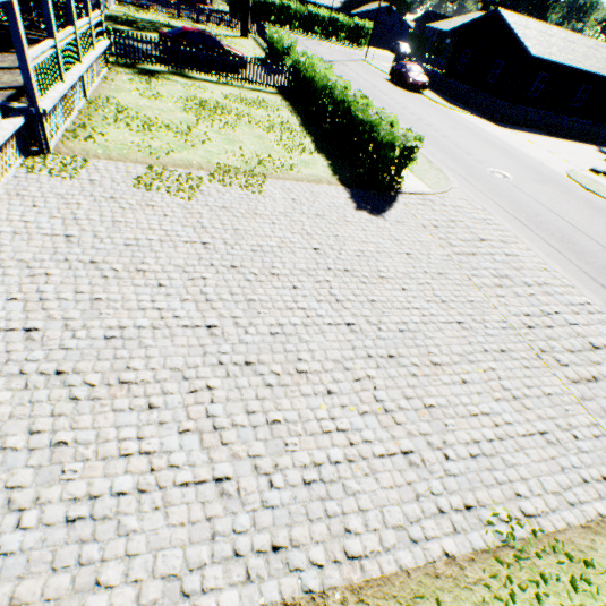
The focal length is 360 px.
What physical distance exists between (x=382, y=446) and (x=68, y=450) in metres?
3.86

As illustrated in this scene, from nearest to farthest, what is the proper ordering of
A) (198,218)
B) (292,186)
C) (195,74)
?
1. (198,218)
2. (292,186)
3. (195,74)

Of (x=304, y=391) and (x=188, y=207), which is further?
(x=188, y=207)

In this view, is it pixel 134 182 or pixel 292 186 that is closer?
pixel 134 182

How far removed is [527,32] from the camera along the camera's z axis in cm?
2954

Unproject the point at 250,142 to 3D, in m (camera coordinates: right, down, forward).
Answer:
(-1.87, -5.78, 13.19)

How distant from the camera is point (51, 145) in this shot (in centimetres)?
929

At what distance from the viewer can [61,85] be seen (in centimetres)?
1017

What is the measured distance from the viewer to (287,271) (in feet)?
25.0

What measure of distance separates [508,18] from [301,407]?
3870 centimetres

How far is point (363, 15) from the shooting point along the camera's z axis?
59.8 m

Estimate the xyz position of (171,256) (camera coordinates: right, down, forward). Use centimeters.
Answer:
(-259, -91, 718)

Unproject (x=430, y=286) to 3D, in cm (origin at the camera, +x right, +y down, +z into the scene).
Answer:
(295, -38, 834)

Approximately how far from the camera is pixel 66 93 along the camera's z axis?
1079cm

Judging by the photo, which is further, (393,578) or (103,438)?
(103,438)

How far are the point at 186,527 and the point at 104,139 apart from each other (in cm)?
1091

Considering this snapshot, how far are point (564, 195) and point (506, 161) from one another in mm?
3866

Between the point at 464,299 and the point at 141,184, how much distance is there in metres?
8.28

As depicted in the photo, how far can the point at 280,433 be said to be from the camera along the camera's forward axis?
479 cm

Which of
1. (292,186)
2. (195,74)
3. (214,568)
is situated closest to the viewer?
(214,568)

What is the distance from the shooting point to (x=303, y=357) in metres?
5.89

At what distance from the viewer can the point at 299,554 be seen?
3.78m

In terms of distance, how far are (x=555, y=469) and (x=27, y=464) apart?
684 centimetres
